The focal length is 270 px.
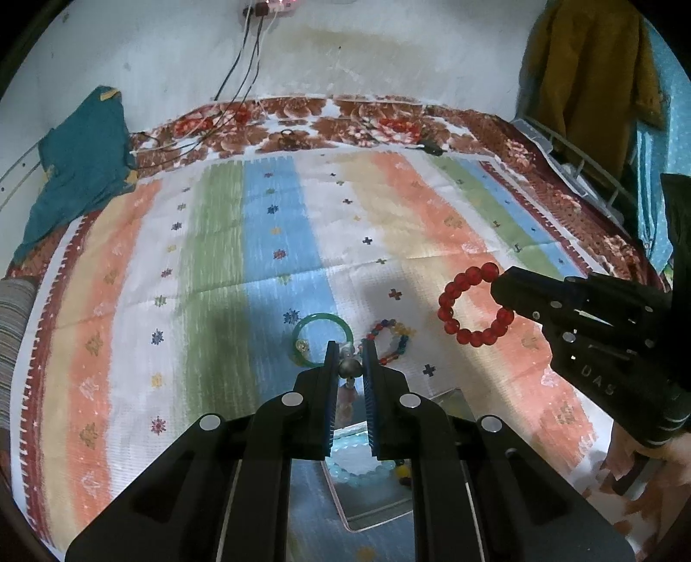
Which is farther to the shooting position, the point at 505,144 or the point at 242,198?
the point at 505,144

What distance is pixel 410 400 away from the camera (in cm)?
7.8

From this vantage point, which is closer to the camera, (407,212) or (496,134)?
(407,212)

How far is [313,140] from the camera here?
0.665 metres

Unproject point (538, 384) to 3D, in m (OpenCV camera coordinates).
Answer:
(0.271, 0.142, 0.294)

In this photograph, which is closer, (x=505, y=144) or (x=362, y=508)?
(x=362, y=508)

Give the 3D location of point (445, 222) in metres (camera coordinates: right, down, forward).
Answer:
(0.190, -0.125, 0.494)

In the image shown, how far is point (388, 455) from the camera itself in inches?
2.65

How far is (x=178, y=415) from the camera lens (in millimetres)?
224

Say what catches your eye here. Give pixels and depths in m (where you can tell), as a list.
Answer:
- striped bedspread (389, 208): 0.497 m
- clear tray (380, 497)

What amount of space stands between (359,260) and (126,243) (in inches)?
17.52

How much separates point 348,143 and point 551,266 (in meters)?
0.614

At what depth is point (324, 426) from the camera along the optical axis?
0.238ft

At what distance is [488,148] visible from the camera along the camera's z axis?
0.823 meters

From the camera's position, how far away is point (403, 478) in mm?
218

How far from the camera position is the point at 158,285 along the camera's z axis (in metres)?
0.325

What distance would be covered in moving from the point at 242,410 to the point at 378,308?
0.695 feet

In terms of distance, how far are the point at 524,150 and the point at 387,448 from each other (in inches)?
48.50
